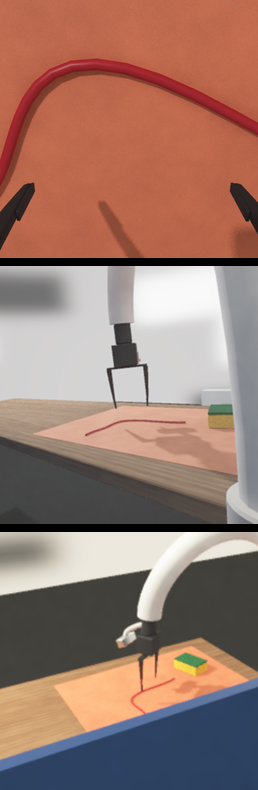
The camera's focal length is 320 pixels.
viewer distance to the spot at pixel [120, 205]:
19 cm
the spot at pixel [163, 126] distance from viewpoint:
18 cm
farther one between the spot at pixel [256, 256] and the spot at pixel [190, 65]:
The spot at pixel [256, 256]
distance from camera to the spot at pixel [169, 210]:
19 cm
